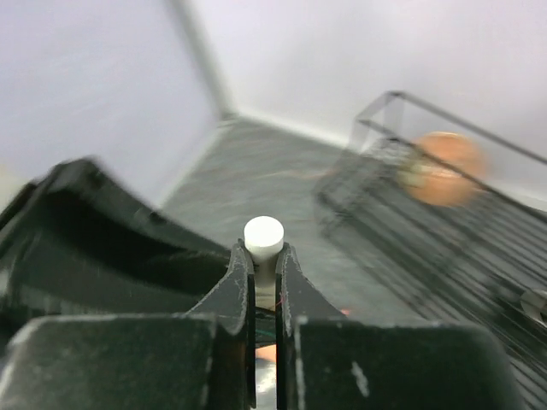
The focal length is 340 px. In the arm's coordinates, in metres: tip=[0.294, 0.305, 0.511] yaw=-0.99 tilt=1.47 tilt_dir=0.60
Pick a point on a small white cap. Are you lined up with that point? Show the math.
Small white cap: pixel (262, 231)
Where the gripper would land, going straight down: (267, 252)
Offset right in the picture ~ 0.003 m
Offset up in the picture ~ -0.001 m
Picture right, in the arm's axes = (cos(yaw), sin(yaw)) = (cos(-0.99), sin(-0.99)) = (0.549, -0.836)
Picture up, in the arm's axes = (-sin(yaw), cos(yaw)) = (0.836, 0.549)
Move = offset right * picture right + offset up * picture up = 0.003 * (0.549, -0.836) + (-0.001) * (0.836, 0.549) = (0.001, -0.003) m
New position = tip + move = (0.294, 0.305) + (0.001, -0.003) = (0.295, 0.302) m
Distance to move = sqrt(0.001**2 + (-0.003)**2) = 0.003 m
Lined up (within 0.02 m)? 0.003 < 0.02, so yes
